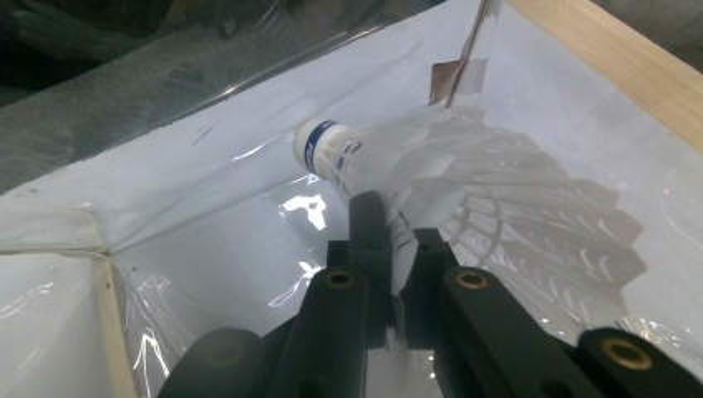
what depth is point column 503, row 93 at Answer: Around 26.7 cm.
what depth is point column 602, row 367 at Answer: Around 5.3 cm.
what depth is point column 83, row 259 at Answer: Around 21.0 cm.
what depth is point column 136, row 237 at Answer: Around 21.6 cm.
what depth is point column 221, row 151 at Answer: Around 24.4 cm.
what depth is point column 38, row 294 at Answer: Around 20.1 cm.
